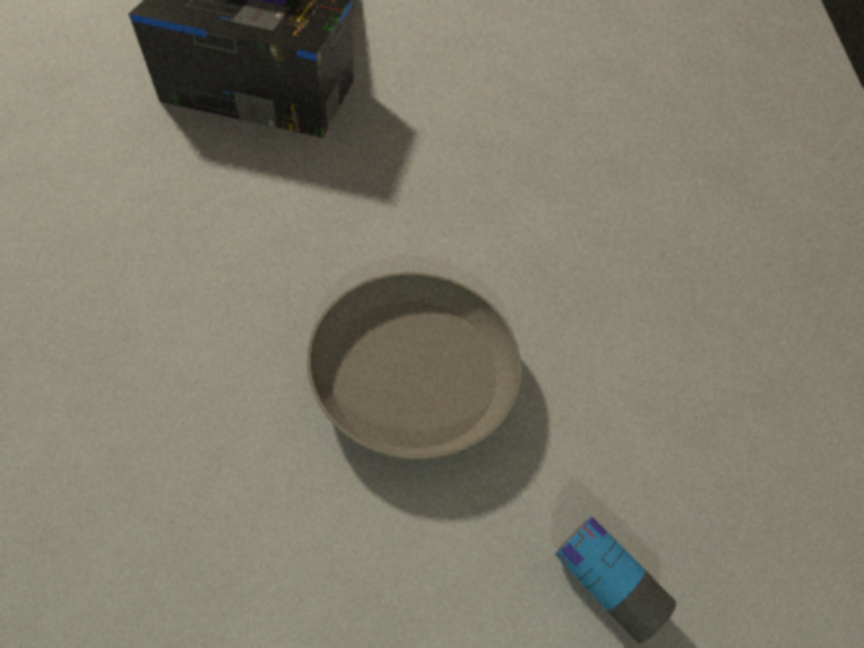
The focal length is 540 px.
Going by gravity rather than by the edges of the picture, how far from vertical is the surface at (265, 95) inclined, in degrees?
0
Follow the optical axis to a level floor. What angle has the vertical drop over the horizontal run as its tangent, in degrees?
55
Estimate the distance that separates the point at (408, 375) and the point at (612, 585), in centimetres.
14.6
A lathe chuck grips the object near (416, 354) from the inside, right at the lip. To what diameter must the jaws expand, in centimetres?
11.6
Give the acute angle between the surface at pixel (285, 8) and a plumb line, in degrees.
90
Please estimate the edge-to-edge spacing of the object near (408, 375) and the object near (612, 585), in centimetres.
6.1
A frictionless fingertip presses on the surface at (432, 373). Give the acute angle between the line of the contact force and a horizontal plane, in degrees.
90
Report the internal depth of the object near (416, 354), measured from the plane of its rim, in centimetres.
1.6
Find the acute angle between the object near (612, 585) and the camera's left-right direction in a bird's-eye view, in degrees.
48
